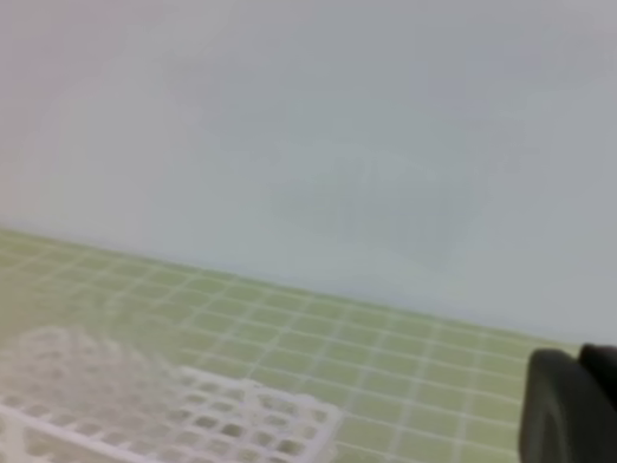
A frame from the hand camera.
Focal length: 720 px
**Question:** the depth at the spot at pixel (277, 26), in cm? Digits only.
**Answer:** 74.4

**Question:** I need to know if the spot at pixel (403, 460) is closer than 23 cm to the camera.
**Answer:** nope

**Question:** How far from the spot at pixel (403, 460) is the spot at pixel (372, 289), in cm? Digits only.
**Answer:** 29.7

**Question:** Where along the depth axis is the spot at pixel (40, 182), counting from the camera, in cm? Digits only.
**Answer:** 90.4

**Question:** Is the spot at pixel (372, 289) more distant from the camera than 180 cm?
**Answer:** nope

**Question:** what depth is the spot at pixel (174, 402) at
Report lengths in cm. Digits only.
**Answer:** 46.3

**Question:** Can you tell how far the spot at pixel (365, 77) is from the camera, in cm? Digits only.
**Answer:** 73.3

